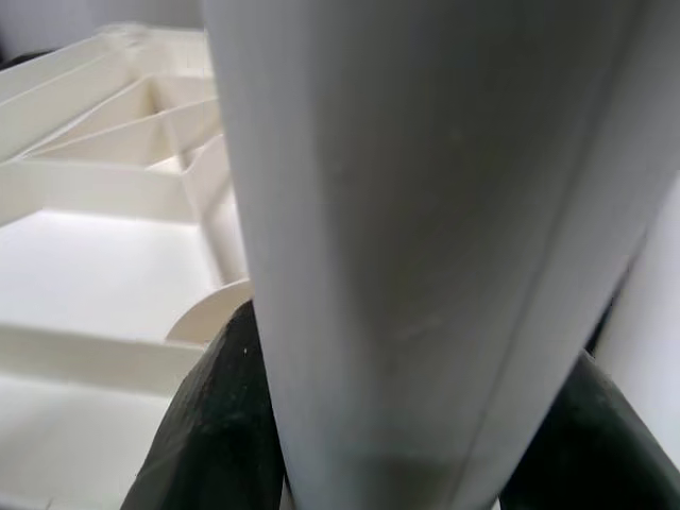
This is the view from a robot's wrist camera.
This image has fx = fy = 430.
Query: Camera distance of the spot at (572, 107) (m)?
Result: 0.040 m
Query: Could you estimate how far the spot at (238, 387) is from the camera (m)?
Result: 0.058 m
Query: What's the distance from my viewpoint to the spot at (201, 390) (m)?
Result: 0.058 m
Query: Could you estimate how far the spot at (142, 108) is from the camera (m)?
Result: 0.343 m
